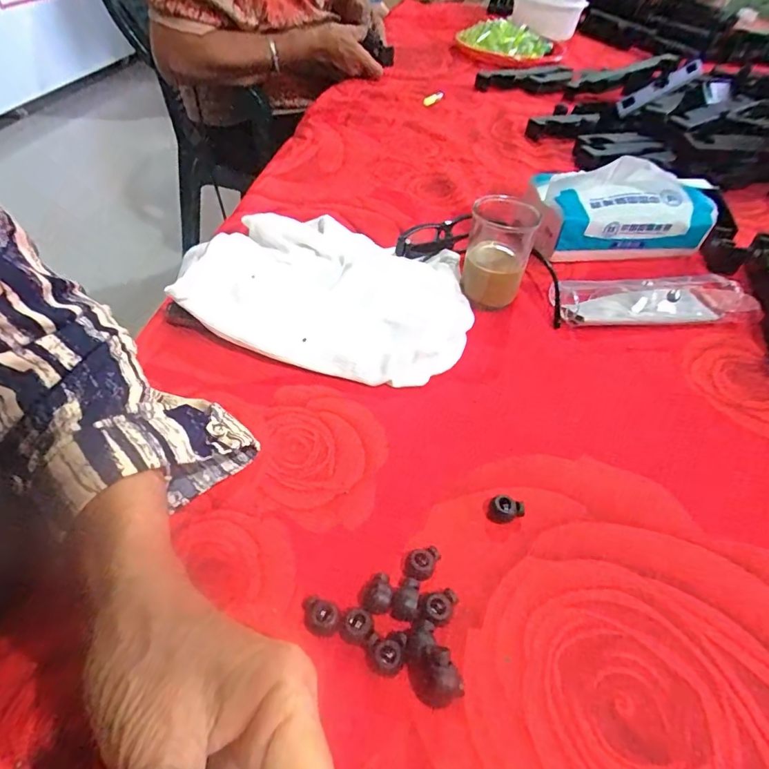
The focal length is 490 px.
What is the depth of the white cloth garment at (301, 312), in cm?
39.8
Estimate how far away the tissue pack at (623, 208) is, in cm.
47.2
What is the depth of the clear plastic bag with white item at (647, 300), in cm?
41.8
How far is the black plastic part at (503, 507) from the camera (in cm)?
27.8
